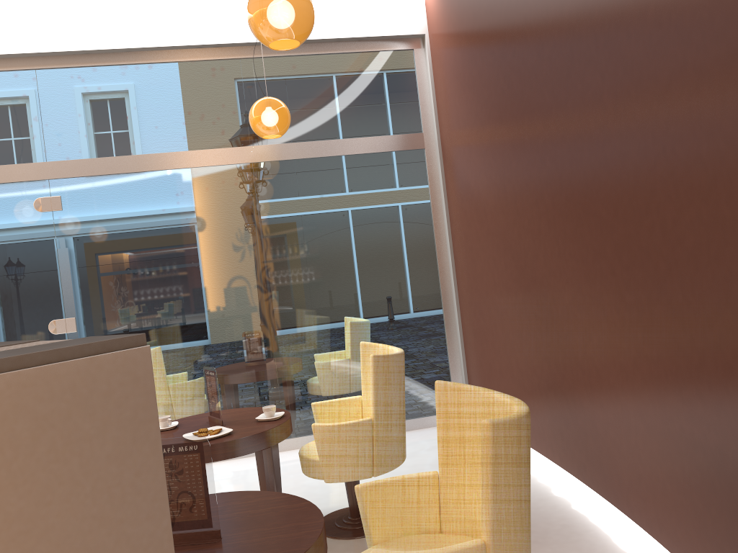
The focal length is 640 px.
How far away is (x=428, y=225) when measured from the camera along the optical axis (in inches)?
227

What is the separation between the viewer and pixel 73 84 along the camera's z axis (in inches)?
206

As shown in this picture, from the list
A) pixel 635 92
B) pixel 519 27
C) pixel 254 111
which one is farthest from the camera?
pixel 254 111

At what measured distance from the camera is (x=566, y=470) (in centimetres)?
394

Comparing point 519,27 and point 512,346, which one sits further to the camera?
point 512,346

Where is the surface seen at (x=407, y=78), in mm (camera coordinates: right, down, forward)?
(346, -1784, 5742)

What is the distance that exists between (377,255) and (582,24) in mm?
2971

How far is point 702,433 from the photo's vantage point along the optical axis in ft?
7.79

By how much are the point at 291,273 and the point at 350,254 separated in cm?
54

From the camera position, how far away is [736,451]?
2.13 m

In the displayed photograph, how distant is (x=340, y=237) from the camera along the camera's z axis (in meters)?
5.62

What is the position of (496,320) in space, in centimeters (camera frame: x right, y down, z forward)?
(97, 33, 487)

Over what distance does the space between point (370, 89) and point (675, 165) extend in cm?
374

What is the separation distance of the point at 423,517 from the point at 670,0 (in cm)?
207

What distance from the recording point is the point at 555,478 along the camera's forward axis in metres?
4.11

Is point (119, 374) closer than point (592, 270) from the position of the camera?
Yes

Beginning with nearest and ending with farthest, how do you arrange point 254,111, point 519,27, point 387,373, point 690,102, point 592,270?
point 690,102 < point 592,270 < point 387,373 < point 519,27 < point 254,111

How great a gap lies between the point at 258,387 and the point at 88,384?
508 cm

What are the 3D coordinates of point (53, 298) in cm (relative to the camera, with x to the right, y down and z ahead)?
(-256, 18, 519)

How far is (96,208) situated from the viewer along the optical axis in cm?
526

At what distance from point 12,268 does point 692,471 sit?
4972mm

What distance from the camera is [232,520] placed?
7.13 ft

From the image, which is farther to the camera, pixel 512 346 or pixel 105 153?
pixel 105 153
